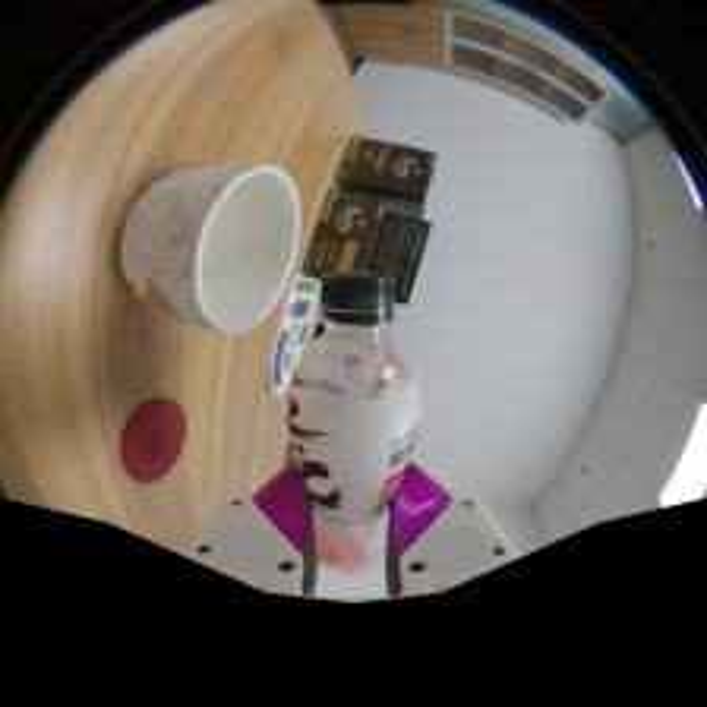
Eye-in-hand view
Prompt: Camera distance of point <178, 506> (cm)?
Response: Point <178, 506> appears at a camera distance of 23.4 cm.

Prompt: Quick one: depth of point <462, 235> (cm)?
Response: The distance between the lens and point <462, 235> is 143.3 cm.

Prompt: Find the distance between point <140, 348> and the camera. I need it in cm.
Response: Along the camera's viewing axis, point <140, 348> is 15.5 cm out.

Prompt: For this image, is point <433, 329> less than 100 cm away from the camera? Reply YES or NO.
Response: NO.

Prompt: Give me the depth of point <547, 254>. I need it in cm.
Response: The distance between the camera and point <547, 254> comes out to 133.6 cm.

Prompt: Please determine whether point <181, 478> is closer to the camera than point <219, 314>. Reply YES or NO.
Response: NO.

Prompt: Roughly how far is point <178, 506> from point <433, 329> in the actual scene (cm)?
Response: Between point <178, 506> and point <433, 329>, the distance is 155.1 cm.

